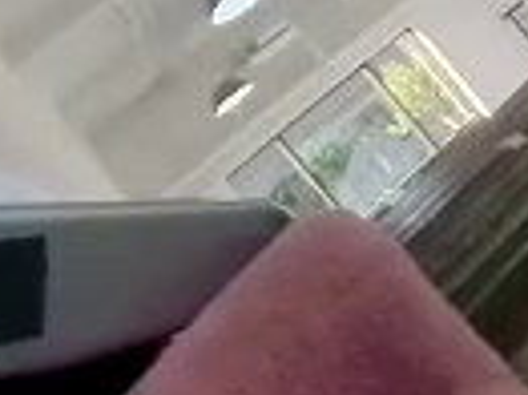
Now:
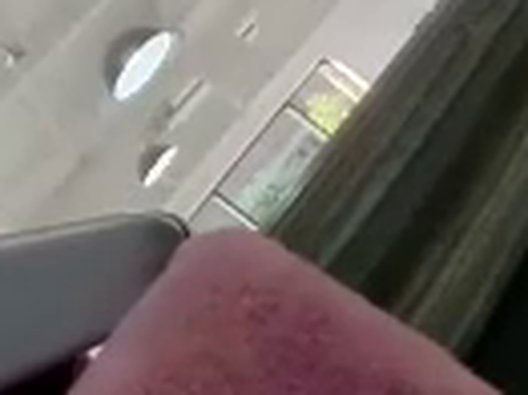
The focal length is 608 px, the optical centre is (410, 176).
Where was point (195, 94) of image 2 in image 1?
[280, 37]
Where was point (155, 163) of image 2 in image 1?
[229, 96]
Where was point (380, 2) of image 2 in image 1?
out of view
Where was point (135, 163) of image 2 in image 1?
[210, 91]
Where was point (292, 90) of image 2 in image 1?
[372, 53]
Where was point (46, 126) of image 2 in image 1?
[132, 39]
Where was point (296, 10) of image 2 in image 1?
out of view
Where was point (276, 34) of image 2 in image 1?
out of view
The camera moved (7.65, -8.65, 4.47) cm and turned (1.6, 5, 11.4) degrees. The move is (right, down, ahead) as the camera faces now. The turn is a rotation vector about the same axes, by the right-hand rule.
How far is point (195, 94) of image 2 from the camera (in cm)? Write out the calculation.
Same point in image 1: (280, 37)
Lens distortion: too large to triangulate
Depth ~ 558.2 cm
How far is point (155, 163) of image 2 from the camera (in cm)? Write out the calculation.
Same point in image 1: (229, 96)
Lens distortion: too large to triangulate
Depth ~ 528.5 cm
